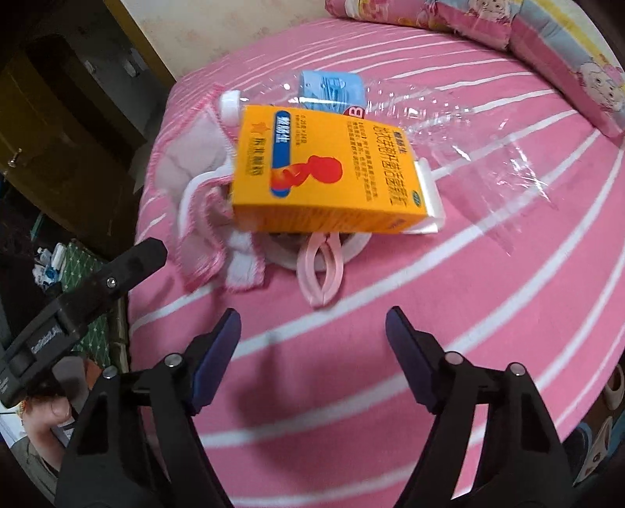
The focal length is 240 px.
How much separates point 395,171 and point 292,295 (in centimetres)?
11.3

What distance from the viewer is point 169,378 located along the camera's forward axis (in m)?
0.061

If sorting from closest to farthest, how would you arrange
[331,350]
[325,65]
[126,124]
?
[331,350]
[325,65]
[126,124]

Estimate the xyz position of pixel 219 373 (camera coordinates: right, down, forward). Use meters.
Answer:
(-0.039, 0.050, 0.084)

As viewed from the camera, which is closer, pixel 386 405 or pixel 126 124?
pixel 386 405

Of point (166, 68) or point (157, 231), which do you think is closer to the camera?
point (157, 231)

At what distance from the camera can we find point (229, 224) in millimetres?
166

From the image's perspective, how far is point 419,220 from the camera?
0.139 metres

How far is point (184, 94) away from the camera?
2.034 feet

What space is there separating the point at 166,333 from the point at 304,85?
24.4cm

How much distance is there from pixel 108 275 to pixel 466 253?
0.227 metres

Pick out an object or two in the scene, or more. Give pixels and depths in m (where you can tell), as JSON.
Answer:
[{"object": "pink plastic clip", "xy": [322, 274]}, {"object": "dark cabinet", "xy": [59, 129]}, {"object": "blue label", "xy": [332, 94], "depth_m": 0.138}, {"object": "white tape roll", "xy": [352, 244], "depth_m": 0.180}, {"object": "orange medicine box", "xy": [324, 172], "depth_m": 0.122}]

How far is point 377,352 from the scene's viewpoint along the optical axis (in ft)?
0.472

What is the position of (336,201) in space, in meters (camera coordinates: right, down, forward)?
(0.011, -0.025, 0.119)

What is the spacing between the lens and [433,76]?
0.900ft

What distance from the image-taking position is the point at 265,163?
4.56 inches

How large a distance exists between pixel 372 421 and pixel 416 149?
239mm

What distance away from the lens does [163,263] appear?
115 millimetres
